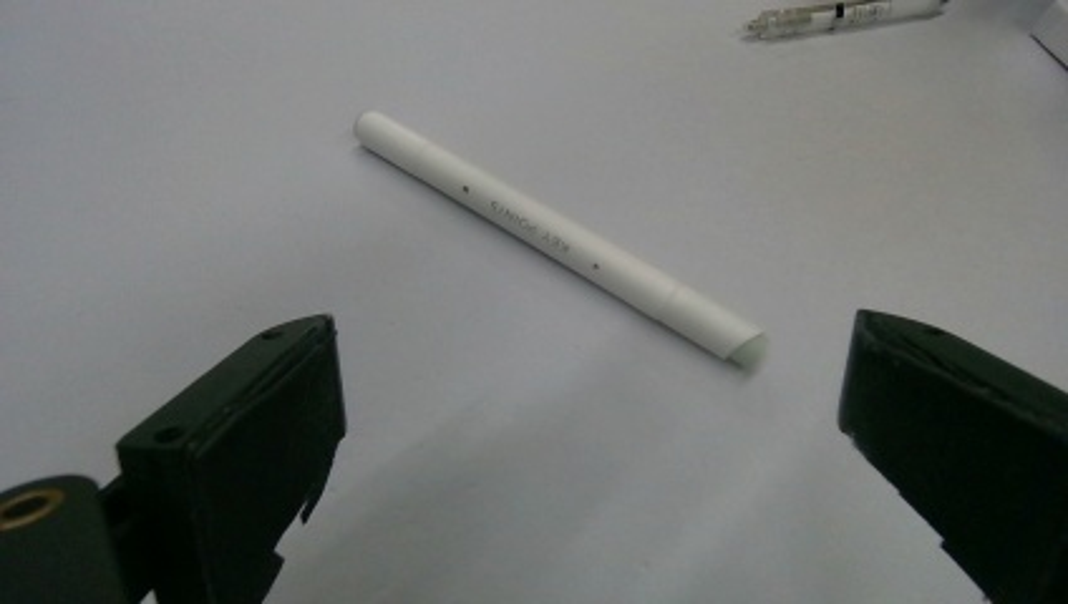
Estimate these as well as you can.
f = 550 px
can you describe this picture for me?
a gripper's two jaws are open over a pale surface with a thin tube lying diagonally on it and a pen near the top edge.
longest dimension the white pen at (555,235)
I'd say 14.5 cm.
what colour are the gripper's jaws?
they're black.
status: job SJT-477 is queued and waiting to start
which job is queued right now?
the queued job is SJT-477.
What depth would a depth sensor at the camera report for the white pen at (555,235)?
Its depth is about 16.1 cm.
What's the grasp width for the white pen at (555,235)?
It measures about 1.3 cm.
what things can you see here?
a rolled tube, a pen, two gripper jaws
